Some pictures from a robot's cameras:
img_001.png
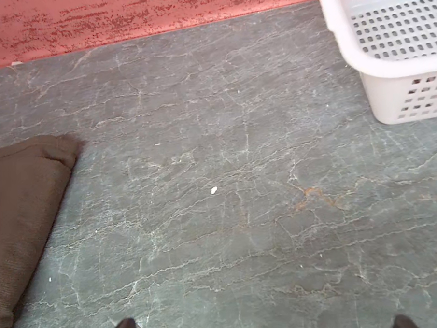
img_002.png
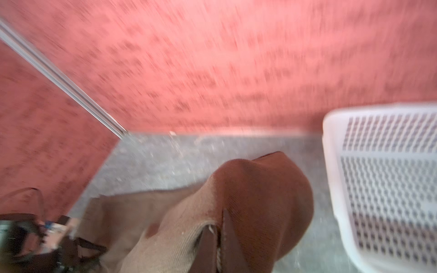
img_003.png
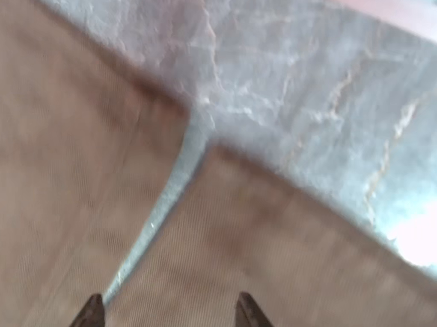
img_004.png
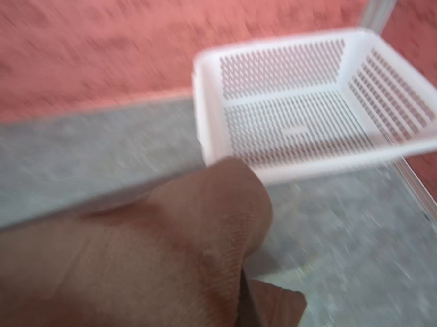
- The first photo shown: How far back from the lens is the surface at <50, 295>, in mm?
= 325
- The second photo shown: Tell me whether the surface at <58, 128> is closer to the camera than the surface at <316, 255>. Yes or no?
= no
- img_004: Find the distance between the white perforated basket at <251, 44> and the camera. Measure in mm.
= 399
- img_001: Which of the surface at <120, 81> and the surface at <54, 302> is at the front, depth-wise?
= surface at <54, 302>
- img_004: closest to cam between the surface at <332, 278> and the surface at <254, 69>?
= surface at <332, 278>
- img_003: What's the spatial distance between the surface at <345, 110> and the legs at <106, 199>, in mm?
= 132
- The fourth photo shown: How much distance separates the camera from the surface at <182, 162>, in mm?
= 407
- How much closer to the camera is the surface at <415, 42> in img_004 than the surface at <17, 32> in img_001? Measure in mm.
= 207
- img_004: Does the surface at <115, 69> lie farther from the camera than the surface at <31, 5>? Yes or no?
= yes
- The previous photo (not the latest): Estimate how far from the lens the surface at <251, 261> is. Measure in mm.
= 153
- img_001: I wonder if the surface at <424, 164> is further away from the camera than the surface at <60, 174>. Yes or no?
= no
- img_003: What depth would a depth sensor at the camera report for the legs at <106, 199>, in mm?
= 167
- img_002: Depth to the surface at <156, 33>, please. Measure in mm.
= 336
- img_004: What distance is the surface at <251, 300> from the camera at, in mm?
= 72
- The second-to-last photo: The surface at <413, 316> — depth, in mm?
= 142
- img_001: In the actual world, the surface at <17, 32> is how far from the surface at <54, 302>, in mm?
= 441
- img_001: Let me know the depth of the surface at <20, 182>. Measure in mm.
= 402
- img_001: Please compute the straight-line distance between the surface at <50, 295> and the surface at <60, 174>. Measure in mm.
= 124
